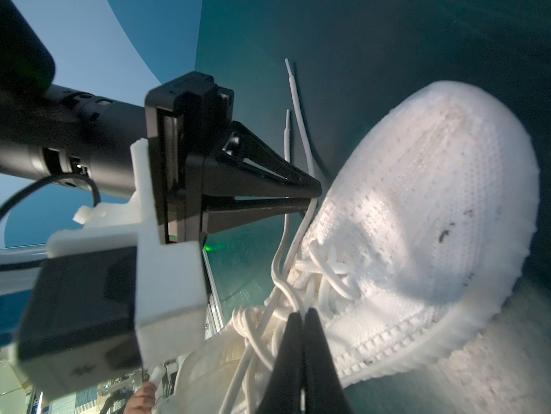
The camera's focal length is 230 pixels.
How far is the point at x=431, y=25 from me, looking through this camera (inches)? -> 4.0 in
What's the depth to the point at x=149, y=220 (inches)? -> 3.4 in
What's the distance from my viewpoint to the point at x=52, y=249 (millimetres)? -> 72 mm
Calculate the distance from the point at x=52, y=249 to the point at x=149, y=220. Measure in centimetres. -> 2.4 cm
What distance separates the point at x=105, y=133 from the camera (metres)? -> 0.129 m
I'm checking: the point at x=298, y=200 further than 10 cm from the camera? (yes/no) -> yes
